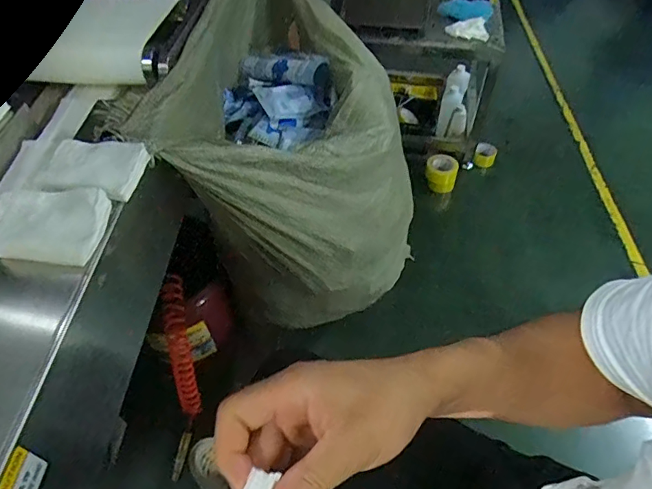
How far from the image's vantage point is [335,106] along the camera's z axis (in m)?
0.993

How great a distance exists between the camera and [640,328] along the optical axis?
297 millimetres

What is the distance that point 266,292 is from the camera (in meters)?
1.036

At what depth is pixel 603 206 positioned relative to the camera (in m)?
1.843

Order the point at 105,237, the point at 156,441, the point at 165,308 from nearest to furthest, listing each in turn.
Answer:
the point at 105,237 → the point at 165,308 → the point at 156,441

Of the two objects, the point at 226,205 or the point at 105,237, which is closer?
the point at 105,237

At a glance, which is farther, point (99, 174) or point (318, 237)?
point (318, 237)

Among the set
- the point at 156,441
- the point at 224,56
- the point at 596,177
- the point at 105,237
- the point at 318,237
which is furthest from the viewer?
the point at 596,177

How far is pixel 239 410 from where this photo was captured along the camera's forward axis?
29.2cm

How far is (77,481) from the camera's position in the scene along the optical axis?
1.070m

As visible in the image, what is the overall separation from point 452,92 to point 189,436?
1538 millimetres

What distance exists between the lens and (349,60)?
3.201 ft

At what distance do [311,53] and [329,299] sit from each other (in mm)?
522

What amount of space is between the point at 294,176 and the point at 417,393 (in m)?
0.504

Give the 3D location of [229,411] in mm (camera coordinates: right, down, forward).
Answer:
(-58, 101, 292)

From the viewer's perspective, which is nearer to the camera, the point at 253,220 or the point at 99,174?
the point at 99,174

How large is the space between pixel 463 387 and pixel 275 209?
0.479m

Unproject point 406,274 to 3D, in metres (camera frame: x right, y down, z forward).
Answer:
(0.256, 0.095, 1.539)

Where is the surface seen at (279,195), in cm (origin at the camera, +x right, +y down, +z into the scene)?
(-7.3, -7.7, 75.1)

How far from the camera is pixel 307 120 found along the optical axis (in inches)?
39.59

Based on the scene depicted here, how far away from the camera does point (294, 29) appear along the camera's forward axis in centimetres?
104.1

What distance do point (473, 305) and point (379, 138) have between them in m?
0.998

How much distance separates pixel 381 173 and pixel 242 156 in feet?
0.990
